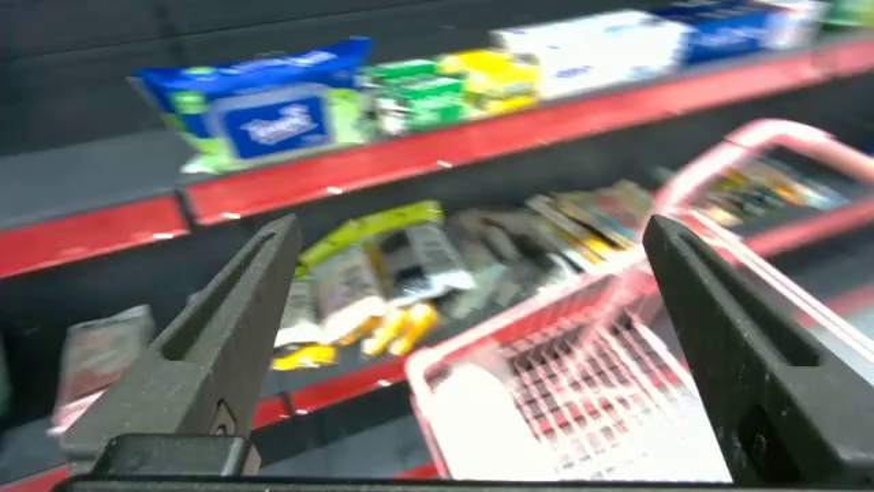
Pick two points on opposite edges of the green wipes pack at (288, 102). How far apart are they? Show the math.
Physical size ~ 18.1 cm
Edges: (168, 121), (361, 92)
Apparent size = sqrt((361 - 168)**2 + (121 - 92)**2) = 195 px
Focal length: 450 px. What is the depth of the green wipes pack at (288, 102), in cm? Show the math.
Distance from the camera = focal length * physical size / apparent size = 450 * 18.1 / 195 = 41.8 cm
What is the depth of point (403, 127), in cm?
49.9
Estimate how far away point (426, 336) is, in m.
0.792
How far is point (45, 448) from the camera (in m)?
0.703
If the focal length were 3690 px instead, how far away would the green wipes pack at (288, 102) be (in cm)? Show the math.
Distance from the camera = focal length * physical size / apparent size = 3690 * 18.1 / 195 = 342.5 cm
